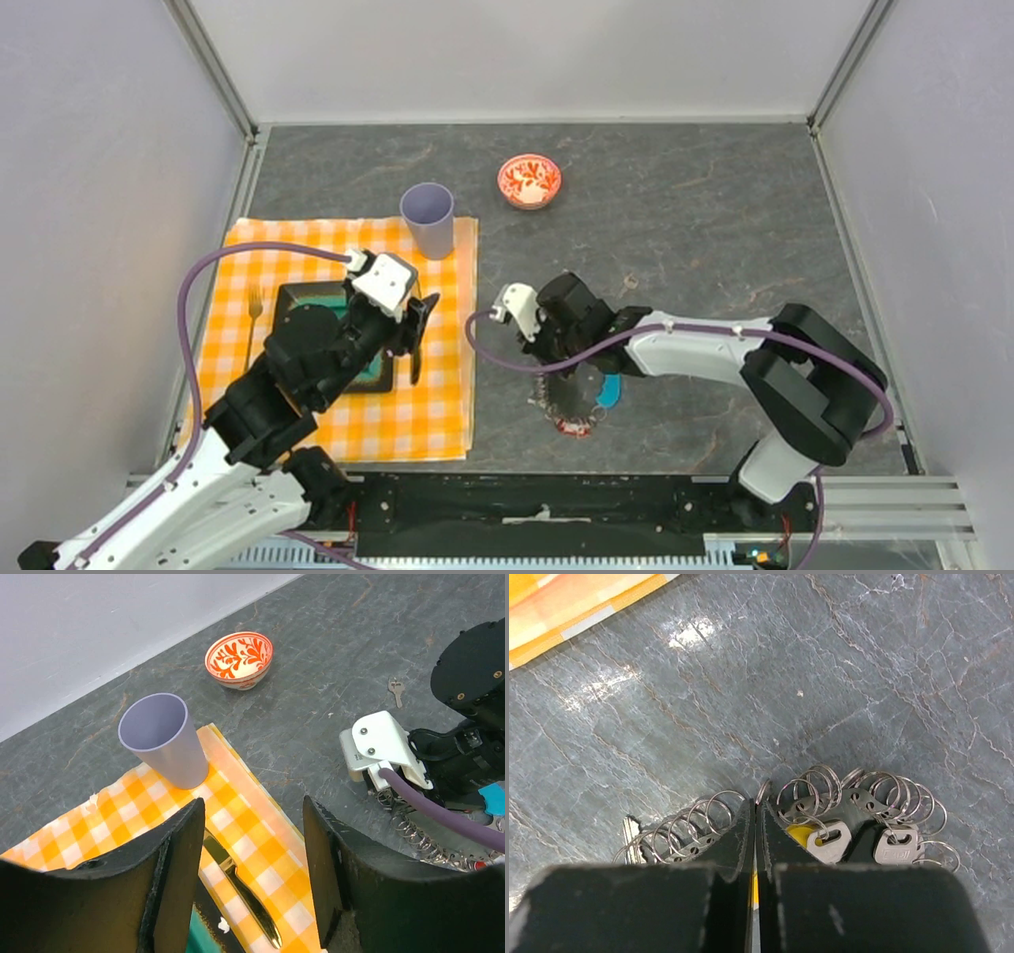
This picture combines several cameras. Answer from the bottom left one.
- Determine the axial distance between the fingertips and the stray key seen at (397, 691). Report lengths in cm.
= 31.7
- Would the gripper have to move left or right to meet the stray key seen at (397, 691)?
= right
